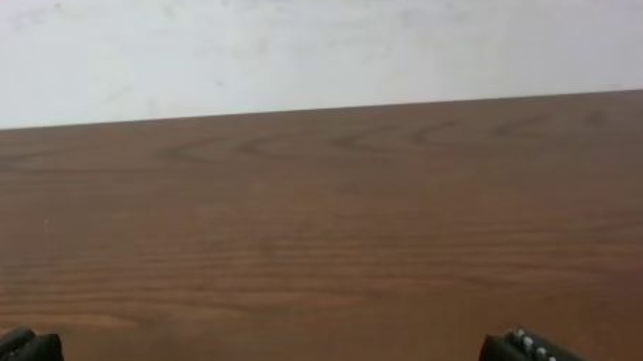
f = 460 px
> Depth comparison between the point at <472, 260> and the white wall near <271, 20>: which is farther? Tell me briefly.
Probably the white wall near <271, 20>.
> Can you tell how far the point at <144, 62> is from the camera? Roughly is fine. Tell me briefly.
The camera is 550 millimeters from the point at <144, 62>.
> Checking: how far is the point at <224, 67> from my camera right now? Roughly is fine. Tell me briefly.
About 576 millimeters.
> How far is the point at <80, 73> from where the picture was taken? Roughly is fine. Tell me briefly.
Around 539 millimeters.
